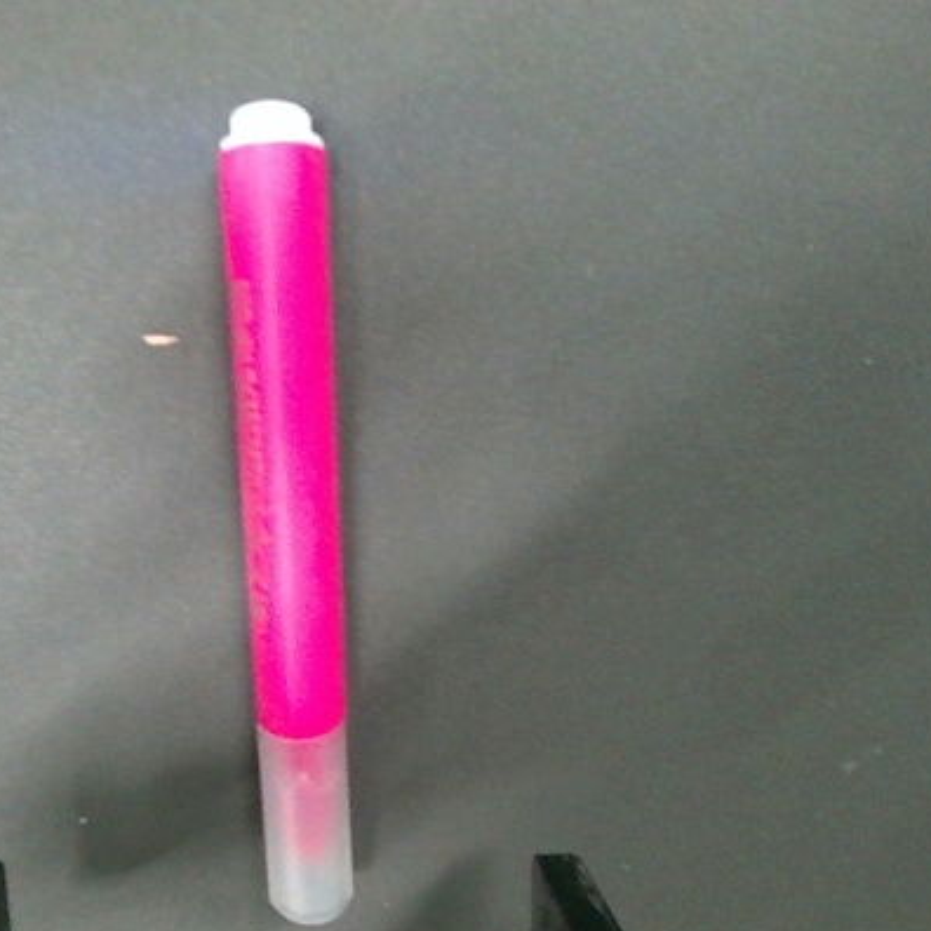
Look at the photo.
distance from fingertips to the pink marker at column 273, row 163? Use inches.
5.0
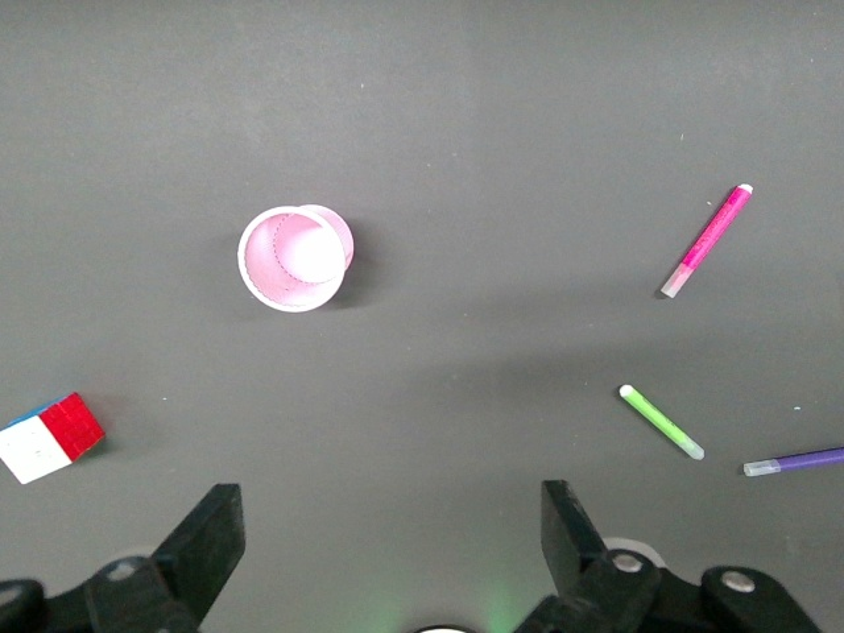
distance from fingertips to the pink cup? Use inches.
15.7
